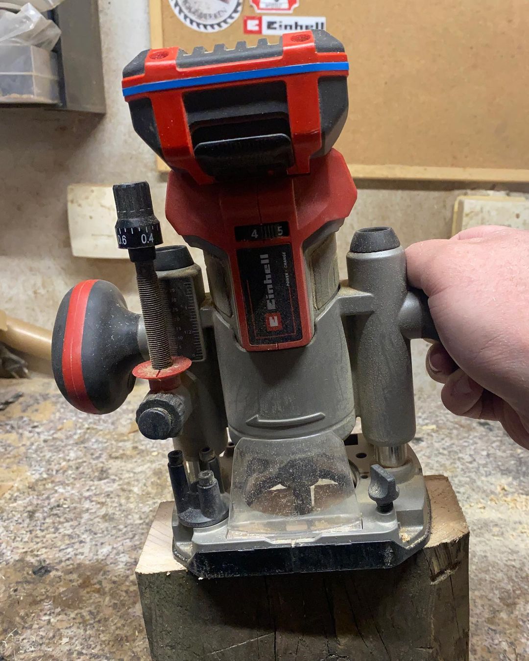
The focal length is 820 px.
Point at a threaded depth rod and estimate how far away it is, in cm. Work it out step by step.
Pixel: (154, 315)
Edge pixels: (143, 262), (163, 368)
Apparent size = sqrt((163 - 143)**2 + (368 - 262)**2) = 108 px
Actual size ~ 5.6 cm
Depth = focal length * actual size / apparent size = 820 * 5.6 / 108 = 42.5 cm
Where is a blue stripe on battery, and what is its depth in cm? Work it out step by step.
Pixel: (236, 76)
Edge pixels: (123, 90), (347, 64)
Apparent size = sqrt((347 - 123)**2 + (90 - 64)**2) = 226 px
Actual size ~ 10.0 cm
Depth = focal length * actual size / apparent size = 820 * 10.0 / 226 = 36.3 cm
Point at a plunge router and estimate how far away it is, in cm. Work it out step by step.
Pixel: (259, 320)
Edge pixels: (215, 46), (302, 570)
Apparent size = sqrt((302 - 215)**2 + (570 - 46)**2) = 531 px
Actual size ~ 28.6 cm
Depth = focal length * actual size / apparent size = 820 * 28.6 / 531 = 44.2 cm
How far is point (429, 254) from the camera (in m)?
0.450
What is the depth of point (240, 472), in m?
0.460
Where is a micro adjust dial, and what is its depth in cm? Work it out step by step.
Pixel: (136, 220)
Edge pixels: (129, 183), (143, 259)
Apparent size = sqrt((143 - 129)**2 + (259 - 183)**2) = 77 px
Actual size ~ 3.8 cm
Depth = focal length * actual size / apparent size = 820 * 3.8 / 77 = 40.5 cm
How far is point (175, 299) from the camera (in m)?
0.458
